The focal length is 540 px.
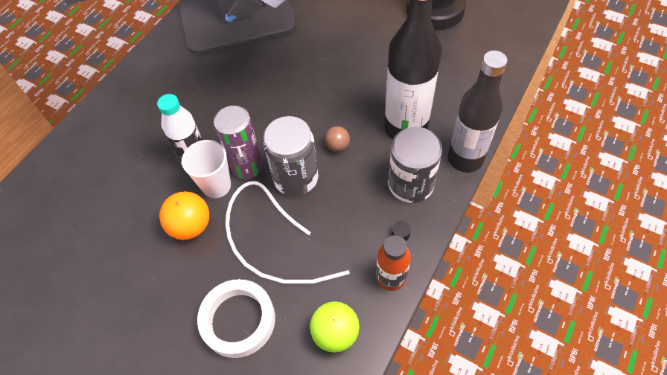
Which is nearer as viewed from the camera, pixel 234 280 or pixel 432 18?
pixel 234 280

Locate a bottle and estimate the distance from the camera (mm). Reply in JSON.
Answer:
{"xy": [393, 263], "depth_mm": 715}

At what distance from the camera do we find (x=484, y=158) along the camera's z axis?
0.871 meters

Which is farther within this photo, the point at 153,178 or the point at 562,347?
the point at 562,347

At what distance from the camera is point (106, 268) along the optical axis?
2.714 ft

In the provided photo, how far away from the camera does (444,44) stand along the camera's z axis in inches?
40.68

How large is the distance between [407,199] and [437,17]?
0.392 metres

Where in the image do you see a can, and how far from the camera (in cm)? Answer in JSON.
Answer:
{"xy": [414, 164], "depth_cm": 76.9}

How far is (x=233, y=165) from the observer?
0.865 metres

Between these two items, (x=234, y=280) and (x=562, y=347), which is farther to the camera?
(x=562, y=347)

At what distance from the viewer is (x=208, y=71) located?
1026mm

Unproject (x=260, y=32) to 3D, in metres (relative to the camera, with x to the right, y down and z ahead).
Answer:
(-0.144, -0.305, 1.058)

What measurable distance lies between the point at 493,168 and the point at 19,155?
1619 mm

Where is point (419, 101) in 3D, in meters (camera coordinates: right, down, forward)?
(0.132, -0.132, 0.826)

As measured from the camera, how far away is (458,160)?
867 millimetres

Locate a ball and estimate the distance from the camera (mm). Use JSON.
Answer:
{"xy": [336, 139], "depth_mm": 884}

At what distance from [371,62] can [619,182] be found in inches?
49.91

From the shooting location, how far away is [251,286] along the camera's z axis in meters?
0.777

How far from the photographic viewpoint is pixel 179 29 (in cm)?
108.7

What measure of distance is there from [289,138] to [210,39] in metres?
0.388
